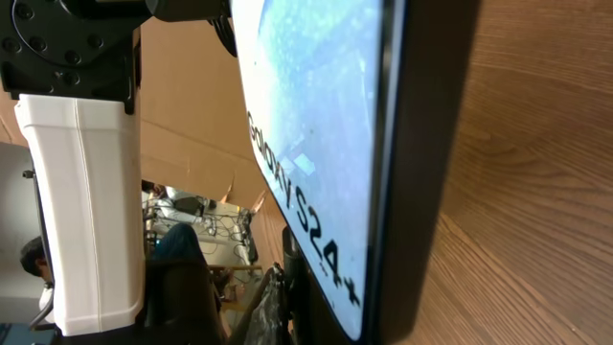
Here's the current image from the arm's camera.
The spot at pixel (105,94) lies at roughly 17 centimetres from the camera.
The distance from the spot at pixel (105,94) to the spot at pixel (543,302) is 42 centimetres.
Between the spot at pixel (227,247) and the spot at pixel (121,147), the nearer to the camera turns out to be the spot at pixel (121,147).
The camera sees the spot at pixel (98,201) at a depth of 20 centimetres.
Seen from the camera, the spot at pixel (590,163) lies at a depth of 32 centimetres.
